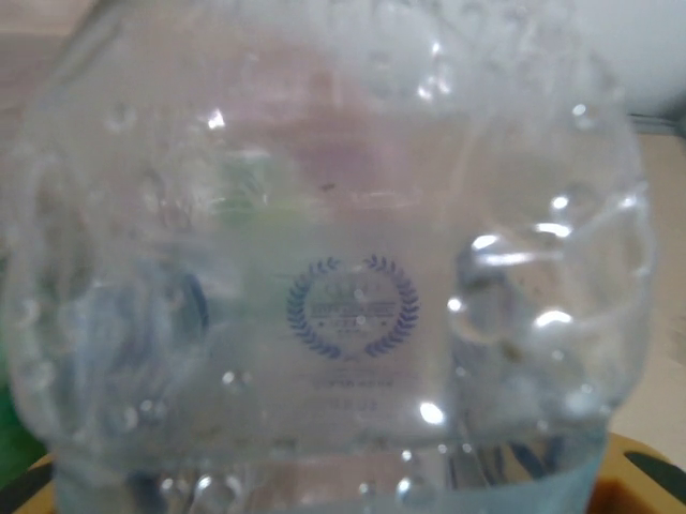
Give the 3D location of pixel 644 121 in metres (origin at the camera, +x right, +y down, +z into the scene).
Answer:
(0.569, -0.247, 0.768)

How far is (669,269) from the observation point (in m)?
0.620

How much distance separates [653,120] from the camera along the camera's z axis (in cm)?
77.7

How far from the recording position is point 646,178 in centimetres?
69.5

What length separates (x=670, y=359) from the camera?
0.553 meters

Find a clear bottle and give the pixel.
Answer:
(343,268)

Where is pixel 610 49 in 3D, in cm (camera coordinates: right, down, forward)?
(44.1, -33.2, 67.0)

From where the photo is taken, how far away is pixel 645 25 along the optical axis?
636 millimetres

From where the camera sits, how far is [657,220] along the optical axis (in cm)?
65.9

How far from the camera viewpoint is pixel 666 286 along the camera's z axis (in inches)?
23.84

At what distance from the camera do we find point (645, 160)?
28.14 inches

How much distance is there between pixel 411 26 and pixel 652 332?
531mm
